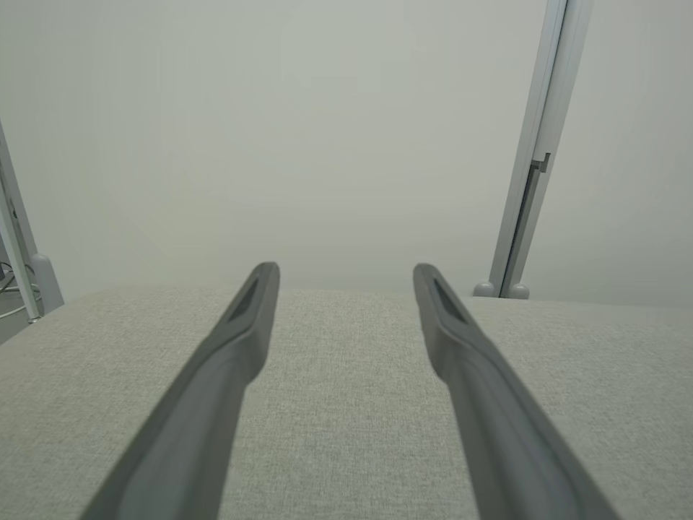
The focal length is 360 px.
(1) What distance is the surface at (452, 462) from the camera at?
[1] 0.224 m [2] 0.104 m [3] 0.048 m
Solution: 1
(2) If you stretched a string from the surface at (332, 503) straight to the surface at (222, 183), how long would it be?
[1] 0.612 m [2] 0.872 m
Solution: 1
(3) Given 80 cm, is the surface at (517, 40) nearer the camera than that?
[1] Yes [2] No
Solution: 1
